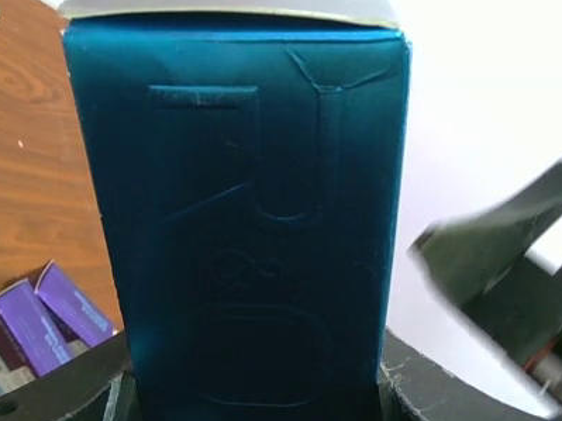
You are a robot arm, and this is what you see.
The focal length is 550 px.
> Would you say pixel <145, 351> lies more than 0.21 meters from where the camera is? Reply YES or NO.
NO
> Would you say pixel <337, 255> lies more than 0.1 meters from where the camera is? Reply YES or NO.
NO
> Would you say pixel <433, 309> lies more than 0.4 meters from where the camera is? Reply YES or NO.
YES
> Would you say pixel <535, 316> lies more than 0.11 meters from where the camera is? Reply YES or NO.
YES
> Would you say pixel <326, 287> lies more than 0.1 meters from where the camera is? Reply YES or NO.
NO
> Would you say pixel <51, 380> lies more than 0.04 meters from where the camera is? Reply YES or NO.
YES
